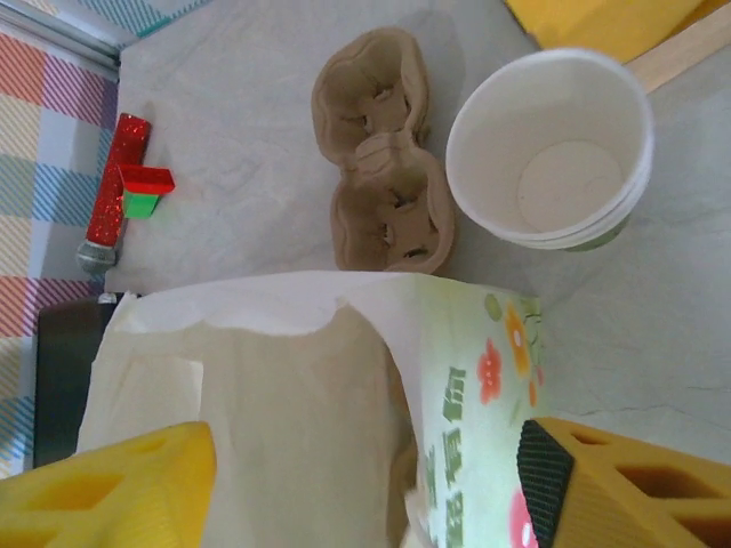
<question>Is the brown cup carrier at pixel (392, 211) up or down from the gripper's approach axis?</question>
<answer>Down.</answer>
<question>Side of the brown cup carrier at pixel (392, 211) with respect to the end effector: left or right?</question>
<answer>Right.</answer>
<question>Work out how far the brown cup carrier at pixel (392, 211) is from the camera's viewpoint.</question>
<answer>39.0 cm.</answer>
